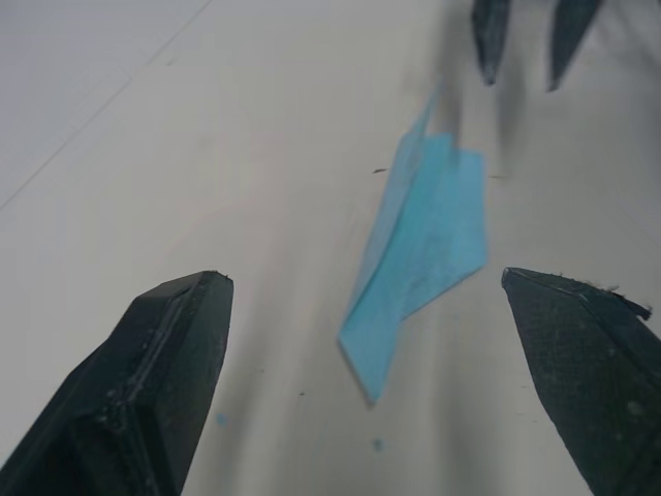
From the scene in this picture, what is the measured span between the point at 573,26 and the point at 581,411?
0.162 meters

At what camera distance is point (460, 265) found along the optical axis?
0.169 meters

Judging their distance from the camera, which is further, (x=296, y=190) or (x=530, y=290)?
(x=296, y=190)

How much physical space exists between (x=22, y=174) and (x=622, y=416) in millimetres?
316

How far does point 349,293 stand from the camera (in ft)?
0.557

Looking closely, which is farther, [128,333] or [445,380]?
[445,380]

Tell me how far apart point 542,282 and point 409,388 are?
0.075 meters

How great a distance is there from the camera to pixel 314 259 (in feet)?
0.597

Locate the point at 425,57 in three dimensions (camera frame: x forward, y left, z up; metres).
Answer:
(0.250, -0.058, 0.118)

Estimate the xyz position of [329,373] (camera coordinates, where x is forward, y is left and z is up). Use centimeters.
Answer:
(15.2, 0.0, -4.7)

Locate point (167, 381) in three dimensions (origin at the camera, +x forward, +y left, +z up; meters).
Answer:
(0.062, 0.025, -0.020)

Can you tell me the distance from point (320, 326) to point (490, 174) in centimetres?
11.0

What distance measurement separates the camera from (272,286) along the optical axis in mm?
177

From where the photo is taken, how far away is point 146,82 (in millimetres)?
300

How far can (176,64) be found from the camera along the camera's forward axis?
0.306 meters

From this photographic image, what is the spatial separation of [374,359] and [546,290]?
82 mm

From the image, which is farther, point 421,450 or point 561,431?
point 421,450

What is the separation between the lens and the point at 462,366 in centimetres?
14.5

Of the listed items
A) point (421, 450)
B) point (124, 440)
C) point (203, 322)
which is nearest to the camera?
point (124, 440)

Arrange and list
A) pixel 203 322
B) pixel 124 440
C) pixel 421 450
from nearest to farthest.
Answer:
pixel 124 440, pixel 203 322, pixel 421 450

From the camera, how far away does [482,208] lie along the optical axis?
0.607 feet

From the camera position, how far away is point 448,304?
0.160 meters

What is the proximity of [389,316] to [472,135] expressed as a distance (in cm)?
11.0
